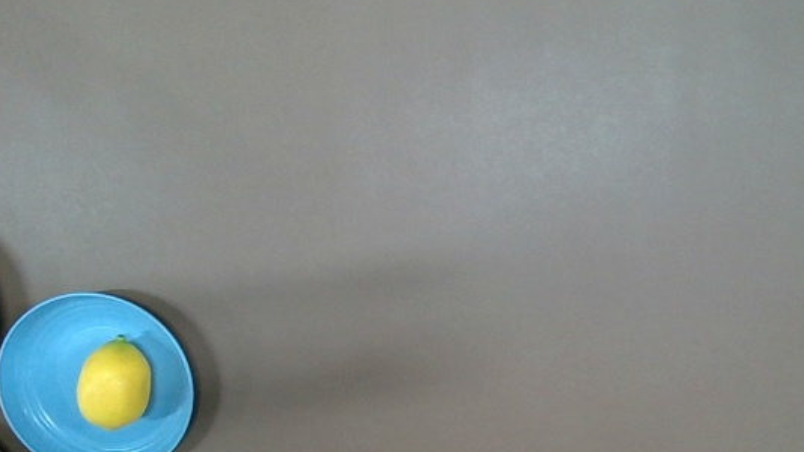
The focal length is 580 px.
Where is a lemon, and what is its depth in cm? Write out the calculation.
Location: (115, 374)
Opposite edges: (101, 426), (129, 342)
Span in pixels = sqrt((129 - 101)**2 + (426 - 342)**2) = 89 px
Real span ~ 8.3 cm
Distance from the camera = focal length * real span / span in pixels = 580 * 8.3 / 89 = 54.1 cm
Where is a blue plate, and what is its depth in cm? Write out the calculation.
Location: (48, 344)
Opposite edges: (31, 450), (158, 322)
Span in pixels = sqrt((158 - 31)**2 + (450 - 322)**2) = 180 px
Real span ~ 19.1 cm
Distance from the camera = focal length * real span / span in pixels = 580 * 19.1 / 180 = 61.5 cm
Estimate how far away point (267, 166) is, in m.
0.575
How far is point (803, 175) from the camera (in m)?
0.581
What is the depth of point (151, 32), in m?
0.553
